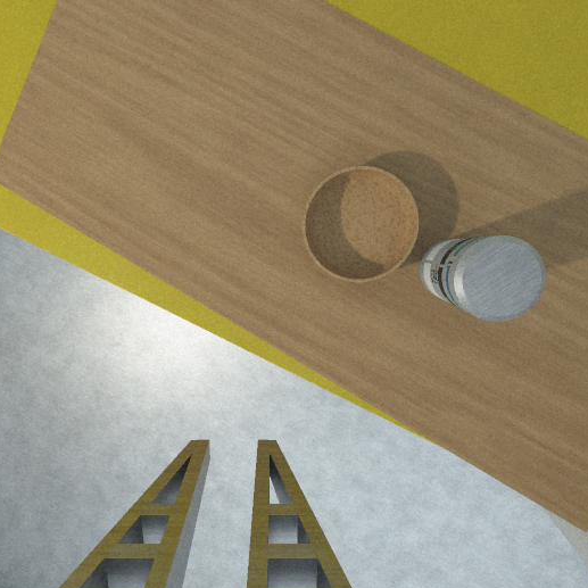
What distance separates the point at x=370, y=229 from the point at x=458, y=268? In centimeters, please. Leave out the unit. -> 13.9
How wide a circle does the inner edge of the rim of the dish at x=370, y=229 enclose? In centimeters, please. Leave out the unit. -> 9.4
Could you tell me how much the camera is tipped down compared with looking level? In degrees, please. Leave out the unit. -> 81
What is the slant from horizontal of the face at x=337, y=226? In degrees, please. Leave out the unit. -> 0
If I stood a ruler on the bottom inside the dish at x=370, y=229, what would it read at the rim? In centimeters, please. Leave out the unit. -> 2.4
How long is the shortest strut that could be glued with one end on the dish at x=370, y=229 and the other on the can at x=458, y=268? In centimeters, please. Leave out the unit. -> 1.5
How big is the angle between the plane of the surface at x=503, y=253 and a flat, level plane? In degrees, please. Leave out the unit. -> 0
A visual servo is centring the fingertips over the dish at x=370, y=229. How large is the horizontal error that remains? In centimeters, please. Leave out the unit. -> 8.0
